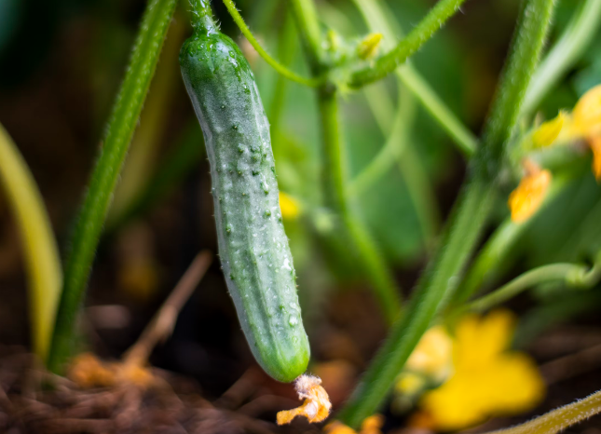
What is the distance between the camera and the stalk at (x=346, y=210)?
Approximately 0.32m
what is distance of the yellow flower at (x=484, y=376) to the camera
Approximately 0.39m
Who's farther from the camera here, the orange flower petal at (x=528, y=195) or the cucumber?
The orange flower petal
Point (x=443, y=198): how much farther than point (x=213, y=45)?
Approximately 0.28m
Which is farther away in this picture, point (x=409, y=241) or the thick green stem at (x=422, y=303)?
Point (x=409, y=241)
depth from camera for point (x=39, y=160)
Approximately 0.46m
